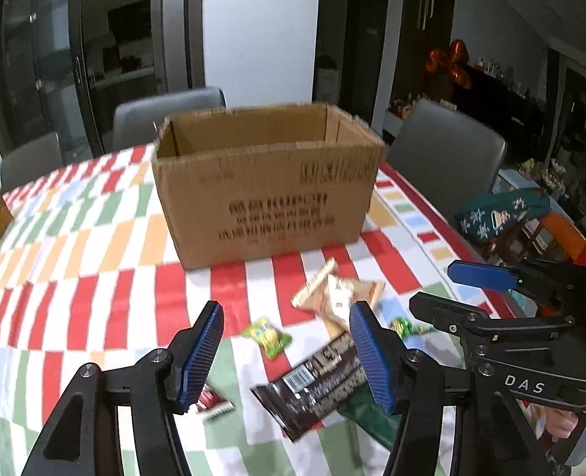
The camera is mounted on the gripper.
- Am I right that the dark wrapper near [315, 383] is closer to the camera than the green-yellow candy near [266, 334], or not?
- yes
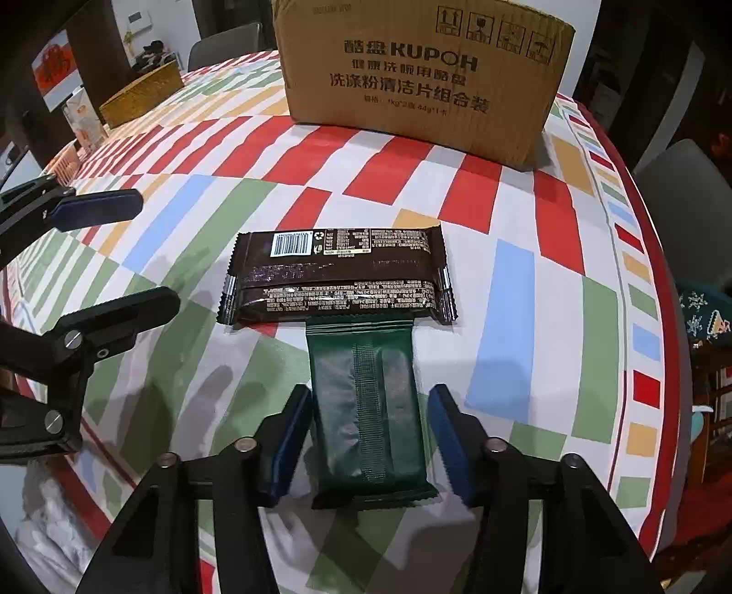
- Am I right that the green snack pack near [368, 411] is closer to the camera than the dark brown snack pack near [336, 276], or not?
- yes
